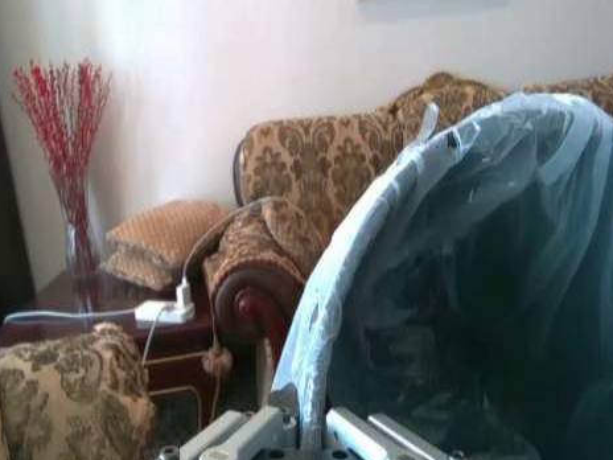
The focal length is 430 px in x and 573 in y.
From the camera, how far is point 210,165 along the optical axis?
84.54 inches

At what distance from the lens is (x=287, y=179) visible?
1.89 meters

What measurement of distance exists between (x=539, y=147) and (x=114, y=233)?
70.35 inches

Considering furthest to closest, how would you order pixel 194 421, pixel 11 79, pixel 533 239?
pixel 11 79 → pixel 194 421 → pixel 533 239

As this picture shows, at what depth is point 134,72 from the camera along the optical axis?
80.35 inches

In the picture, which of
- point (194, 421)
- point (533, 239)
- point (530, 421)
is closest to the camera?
point (533, 239)

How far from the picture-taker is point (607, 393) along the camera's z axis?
0.25 m

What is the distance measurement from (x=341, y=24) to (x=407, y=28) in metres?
0.33

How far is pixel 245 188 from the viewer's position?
1894 mm

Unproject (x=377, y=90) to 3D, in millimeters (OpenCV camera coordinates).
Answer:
(348, -525, 2210)

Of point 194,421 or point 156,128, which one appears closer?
point 194,421

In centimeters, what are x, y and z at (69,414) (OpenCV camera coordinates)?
(-47.2, 27.4, 80.1)

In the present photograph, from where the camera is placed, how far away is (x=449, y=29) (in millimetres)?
2218

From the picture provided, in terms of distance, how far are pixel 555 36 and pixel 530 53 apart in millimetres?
139

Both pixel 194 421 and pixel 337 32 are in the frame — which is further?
pixel 337 32

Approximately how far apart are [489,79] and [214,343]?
1745mm

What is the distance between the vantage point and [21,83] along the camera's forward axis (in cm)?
178.4

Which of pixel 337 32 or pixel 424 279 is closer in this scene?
pixel 424 279

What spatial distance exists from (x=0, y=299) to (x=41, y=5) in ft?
3.41

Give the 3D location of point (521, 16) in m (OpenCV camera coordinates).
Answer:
(1.069, -0.800, 2.255)

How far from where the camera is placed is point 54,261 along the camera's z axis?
6.935 feet

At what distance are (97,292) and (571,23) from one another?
2480mm

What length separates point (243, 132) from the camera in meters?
2.15
